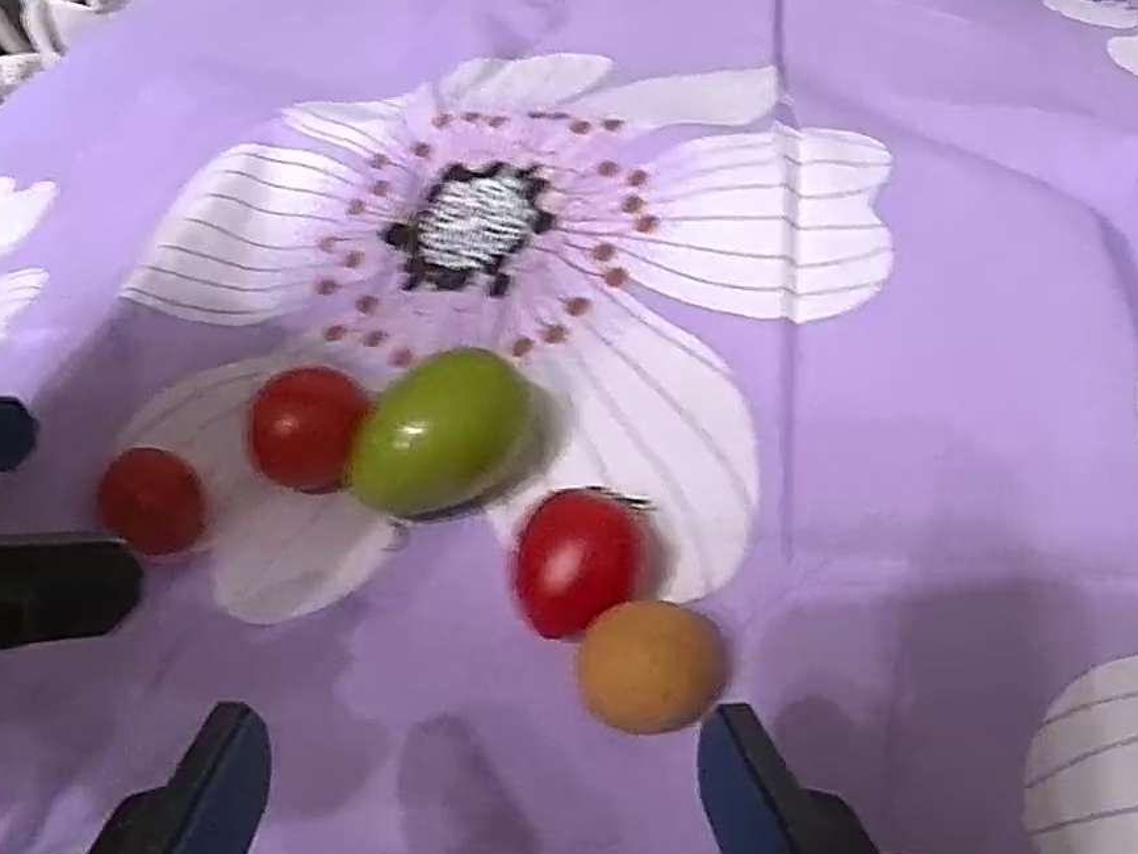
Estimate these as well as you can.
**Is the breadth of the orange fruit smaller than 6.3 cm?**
Yep

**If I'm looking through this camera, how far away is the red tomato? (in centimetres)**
15.5 cm

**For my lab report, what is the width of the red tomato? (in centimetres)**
2.8 cm

